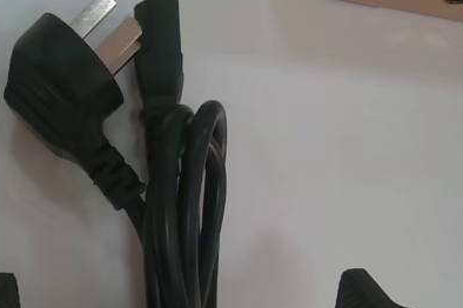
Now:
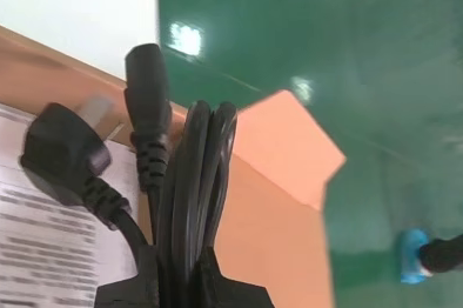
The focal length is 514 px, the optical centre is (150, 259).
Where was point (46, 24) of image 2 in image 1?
out of view
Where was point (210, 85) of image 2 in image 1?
out of view
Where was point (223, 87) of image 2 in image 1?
out of view
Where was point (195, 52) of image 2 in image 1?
out of view
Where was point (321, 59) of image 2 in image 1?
out of view
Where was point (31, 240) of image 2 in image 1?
out of view
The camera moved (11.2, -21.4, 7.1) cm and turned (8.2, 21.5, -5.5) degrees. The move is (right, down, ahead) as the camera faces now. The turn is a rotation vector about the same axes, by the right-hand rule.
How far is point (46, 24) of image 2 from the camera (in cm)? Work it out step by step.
Same point in image 1: out of view, so can't triangulate
Estimated depth ≈ 30.3 cm
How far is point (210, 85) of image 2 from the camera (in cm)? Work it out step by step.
Same point in image 1: out of view, so can't triangulate
Estimated depth ≈ 157.7 cm
